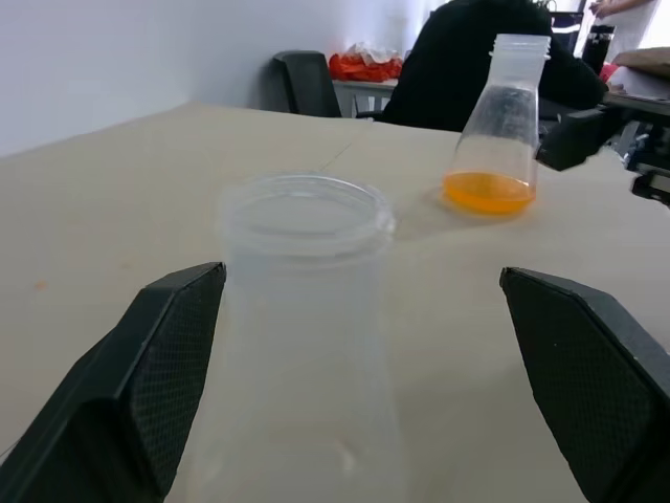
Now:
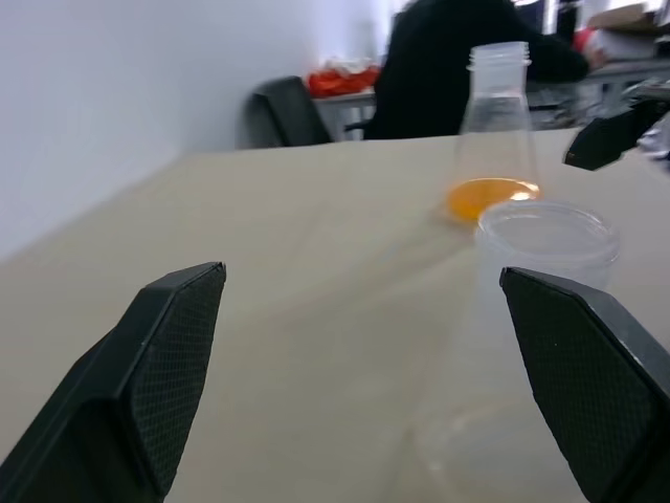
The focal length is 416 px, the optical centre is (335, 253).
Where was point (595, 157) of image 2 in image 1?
moved
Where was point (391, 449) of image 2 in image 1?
[337, 394]
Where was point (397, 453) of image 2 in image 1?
[342, 399]
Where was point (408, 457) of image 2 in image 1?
[353, 404]
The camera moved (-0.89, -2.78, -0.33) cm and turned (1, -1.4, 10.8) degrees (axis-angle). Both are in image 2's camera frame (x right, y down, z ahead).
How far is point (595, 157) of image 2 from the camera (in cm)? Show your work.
Match in image 1: it moved, so can't triangulate
Depth ≈ 25.2 cm
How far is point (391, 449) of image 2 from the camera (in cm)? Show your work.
Match in image 1: (337, 394)
Lens distortion: small
Corrected for the turn = (337, 394) rotated by (-1, 1.4, -10.8) degrees = (374, 398)
Shift in y = 398 − 449 = -51 px
Pixels from centre = 398 − 253 = 145 px
Depth = (focal length × move down − pixels from centre × move ahead) ÷ shift = (416 × (-2.78) − 145 × (-0.33)) ÷ (-51) = (-1156.48 − (-47.85)) ÷ (-51) = -1108.63 ÷ (-51) = 21.7 cm
